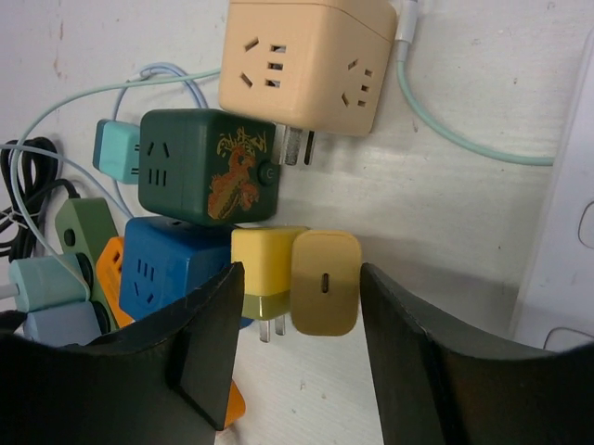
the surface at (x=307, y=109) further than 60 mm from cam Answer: yep
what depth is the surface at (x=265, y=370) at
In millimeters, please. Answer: 234 mm
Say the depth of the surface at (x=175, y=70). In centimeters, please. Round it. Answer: 26 cm
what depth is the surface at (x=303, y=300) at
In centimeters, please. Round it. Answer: 15 cm
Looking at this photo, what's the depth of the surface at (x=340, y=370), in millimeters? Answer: 202 mm
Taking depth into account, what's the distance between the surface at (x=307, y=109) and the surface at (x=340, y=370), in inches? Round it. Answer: 6 in
